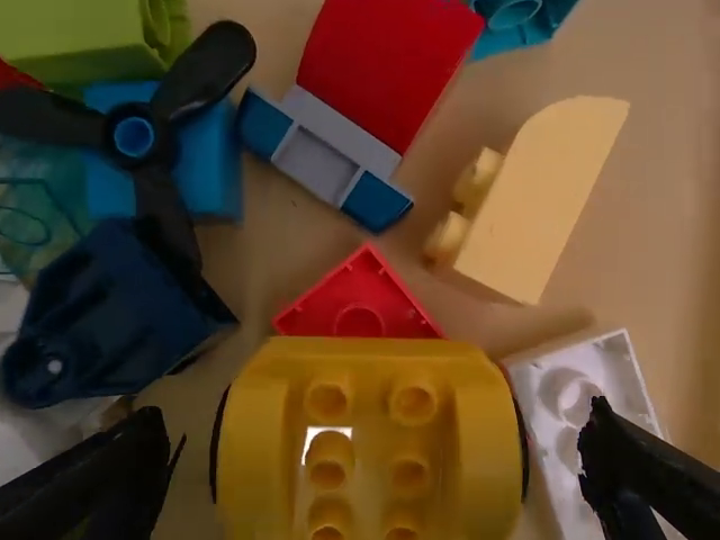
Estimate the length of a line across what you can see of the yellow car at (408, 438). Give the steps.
True size ≈ 5.6 cm
Endpoints: (219, 438), (520, 438)
Apparent size = 520 - 219 = 301 px
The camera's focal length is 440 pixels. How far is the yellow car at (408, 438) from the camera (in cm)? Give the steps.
Depth = focal length · true size / apparent size = 440 · 5.6 / 301 = 8.2 cm
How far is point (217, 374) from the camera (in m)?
0.124
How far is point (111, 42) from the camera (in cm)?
9.2
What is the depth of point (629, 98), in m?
0.125
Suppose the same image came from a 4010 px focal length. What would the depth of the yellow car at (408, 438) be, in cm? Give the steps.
Depth = focal length · true size / apparent size = 4010 · 5.6 / 301 = 74.6 cm
